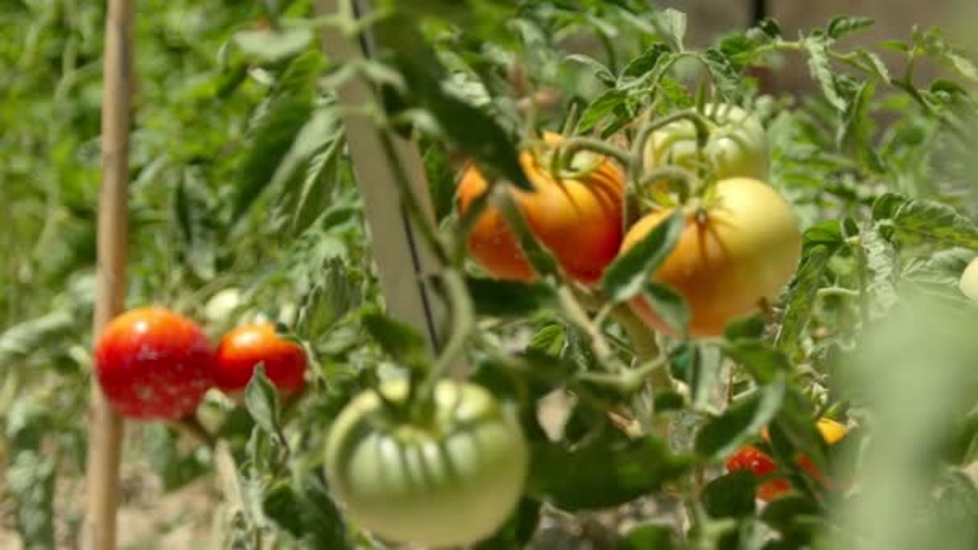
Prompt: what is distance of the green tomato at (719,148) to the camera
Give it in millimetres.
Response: 892 mm

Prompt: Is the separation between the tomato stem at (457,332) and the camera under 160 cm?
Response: yep

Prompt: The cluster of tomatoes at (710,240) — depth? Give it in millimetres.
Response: 828 mm

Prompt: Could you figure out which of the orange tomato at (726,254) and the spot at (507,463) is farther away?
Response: the orange tomato at (726,254)

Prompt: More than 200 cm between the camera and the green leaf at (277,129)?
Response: nope

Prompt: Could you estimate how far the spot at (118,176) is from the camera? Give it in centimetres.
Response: 127.9 cm

